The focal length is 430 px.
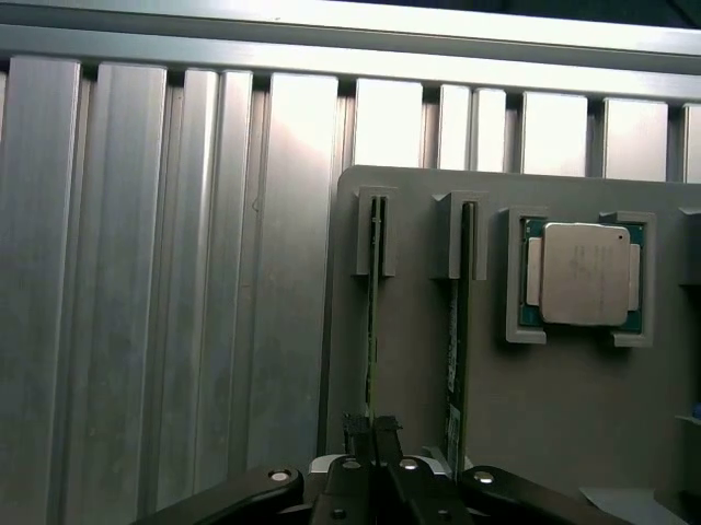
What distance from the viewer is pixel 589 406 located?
0.192 meters

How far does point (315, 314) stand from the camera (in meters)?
0.196

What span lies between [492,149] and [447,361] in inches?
3.98

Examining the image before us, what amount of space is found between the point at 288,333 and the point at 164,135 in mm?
108

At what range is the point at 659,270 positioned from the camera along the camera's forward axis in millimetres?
196

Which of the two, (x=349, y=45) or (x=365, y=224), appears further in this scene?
(x=349, y=45)

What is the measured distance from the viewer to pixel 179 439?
7.61 inches

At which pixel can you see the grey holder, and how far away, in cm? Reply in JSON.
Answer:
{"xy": [414, 350], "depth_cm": 19.0}

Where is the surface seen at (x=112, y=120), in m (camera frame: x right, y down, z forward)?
(-0.109, -0.068, 0.197)

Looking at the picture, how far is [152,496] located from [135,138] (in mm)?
163

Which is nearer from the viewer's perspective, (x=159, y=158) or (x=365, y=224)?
(x=365, y=224)

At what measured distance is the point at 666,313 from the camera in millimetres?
195

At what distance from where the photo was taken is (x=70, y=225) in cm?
19.5

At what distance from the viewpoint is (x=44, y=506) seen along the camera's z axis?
19.0 centimetres

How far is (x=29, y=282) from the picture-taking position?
0.193 meters

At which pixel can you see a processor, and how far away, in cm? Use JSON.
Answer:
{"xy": [577, 275], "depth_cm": 18.0}

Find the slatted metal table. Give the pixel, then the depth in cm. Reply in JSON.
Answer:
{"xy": [165, 286], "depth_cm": 19.6}

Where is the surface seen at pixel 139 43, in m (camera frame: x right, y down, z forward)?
(-0.098, -0.104, 0.198)

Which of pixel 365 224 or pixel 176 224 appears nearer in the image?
pixel 365 224

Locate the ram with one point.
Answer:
(372, 316)

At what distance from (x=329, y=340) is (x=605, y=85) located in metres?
0.180
